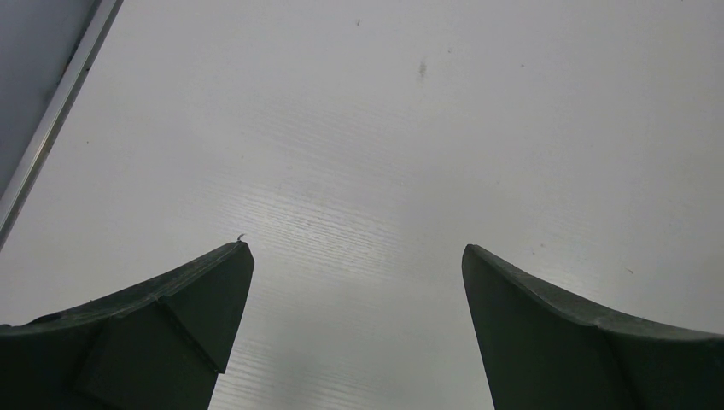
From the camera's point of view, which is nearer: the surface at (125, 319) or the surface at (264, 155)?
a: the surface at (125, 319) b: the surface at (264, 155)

a: the surface at (125, 319)

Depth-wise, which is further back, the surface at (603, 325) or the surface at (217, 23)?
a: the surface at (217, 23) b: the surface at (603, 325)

a: the surface at (217, 23)

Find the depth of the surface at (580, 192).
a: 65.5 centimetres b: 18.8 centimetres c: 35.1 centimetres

c: 35.1 centimetres

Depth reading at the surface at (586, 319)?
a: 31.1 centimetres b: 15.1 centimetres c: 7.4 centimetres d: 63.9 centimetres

c: 7.4 centimetres

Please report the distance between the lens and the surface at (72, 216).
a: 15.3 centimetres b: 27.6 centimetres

b: 27.6 centimetres

